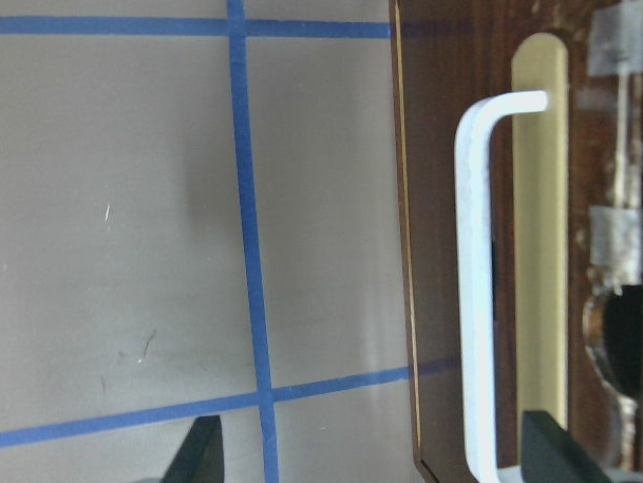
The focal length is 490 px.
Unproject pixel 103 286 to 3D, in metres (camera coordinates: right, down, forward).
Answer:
(-0.134, 0.028, 0.303)

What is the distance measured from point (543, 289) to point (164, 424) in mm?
255

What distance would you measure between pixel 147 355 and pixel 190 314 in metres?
0.038

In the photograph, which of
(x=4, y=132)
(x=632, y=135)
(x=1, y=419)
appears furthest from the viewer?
(x=1, y=419)

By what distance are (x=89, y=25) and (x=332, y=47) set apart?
0.467 feet

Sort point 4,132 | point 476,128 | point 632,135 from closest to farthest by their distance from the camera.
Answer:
1. point 632,135
2. point 476,128
3. point 4,132

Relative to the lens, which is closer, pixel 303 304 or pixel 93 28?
pixel 93 28

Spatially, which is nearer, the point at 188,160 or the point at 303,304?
the point at 188,160

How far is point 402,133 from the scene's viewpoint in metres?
0.321

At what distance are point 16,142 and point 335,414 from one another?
26.8 cm

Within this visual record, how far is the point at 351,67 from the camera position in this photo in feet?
1.046

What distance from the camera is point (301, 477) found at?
0.354m

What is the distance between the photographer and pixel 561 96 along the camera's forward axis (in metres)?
0.173

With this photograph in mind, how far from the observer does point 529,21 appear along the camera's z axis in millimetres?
188

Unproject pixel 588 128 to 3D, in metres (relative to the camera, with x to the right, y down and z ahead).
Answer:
(0.090, -0.038, 0.165)

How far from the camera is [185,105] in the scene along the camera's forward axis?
0.980ft

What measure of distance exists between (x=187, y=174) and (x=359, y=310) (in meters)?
0.147

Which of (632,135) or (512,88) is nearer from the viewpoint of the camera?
(632,135)

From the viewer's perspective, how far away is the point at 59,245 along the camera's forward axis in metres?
0.294

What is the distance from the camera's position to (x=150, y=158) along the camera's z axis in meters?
0.298

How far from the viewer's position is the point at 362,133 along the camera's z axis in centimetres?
32.7

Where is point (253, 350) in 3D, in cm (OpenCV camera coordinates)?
(-4.6, 7.4, 33.1)

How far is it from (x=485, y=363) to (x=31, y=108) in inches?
10.79
